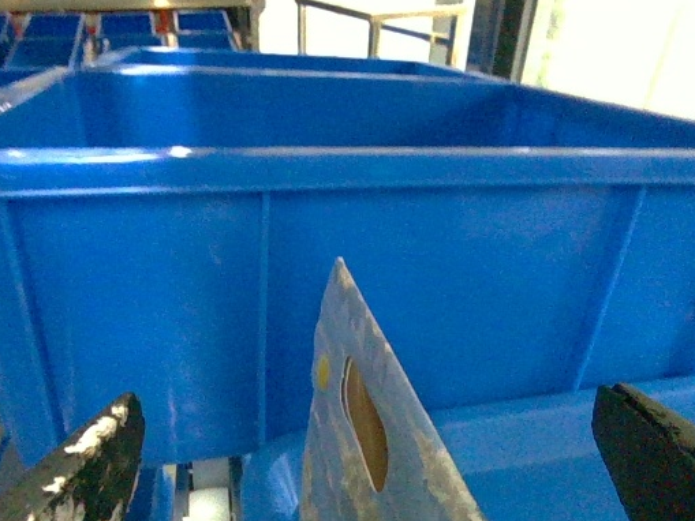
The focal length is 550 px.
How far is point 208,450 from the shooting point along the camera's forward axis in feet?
0.938

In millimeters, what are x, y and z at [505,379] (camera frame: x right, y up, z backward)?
(92, -70, -323)

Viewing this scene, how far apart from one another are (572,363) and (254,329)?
0.635ft

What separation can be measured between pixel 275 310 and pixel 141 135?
35.1cm

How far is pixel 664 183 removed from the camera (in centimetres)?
29.0

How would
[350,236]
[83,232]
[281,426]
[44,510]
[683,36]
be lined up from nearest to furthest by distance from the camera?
[44,510] < [83,232] < [350,236] < [281,426] < [683,36]

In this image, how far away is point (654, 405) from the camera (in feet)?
0.299

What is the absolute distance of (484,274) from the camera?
0.285 metres

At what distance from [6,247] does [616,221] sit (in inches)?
11.22

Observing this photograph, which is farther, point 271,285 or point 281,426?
point 281,426

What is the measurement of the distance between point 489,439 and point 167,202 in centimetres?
21.9

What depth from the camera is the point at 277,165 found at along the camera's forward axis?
0.222m

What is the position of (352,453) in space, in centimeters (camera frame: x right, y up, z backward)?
(0.2, -5.7, -16.0)

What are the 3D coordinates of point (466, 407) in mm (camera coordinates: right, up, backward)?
(69, -86, -321)

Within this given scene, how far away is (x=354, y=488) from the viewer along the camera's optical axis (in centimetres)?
15.8

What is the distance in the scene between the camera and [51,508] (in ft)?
0.224

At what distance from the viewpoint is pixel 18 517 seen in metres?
0.065

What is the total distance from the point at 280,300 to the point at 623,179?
0.177 m

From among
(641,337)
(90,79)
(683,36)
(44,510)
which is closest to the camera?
(44,510)

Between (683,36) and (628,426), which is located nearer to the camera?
(628,426)

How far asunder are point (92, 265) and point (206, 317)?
2.11 inches

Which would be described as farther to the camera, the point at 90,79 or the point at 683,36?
the point at 683,36

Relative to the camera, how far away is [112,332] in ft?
0.784
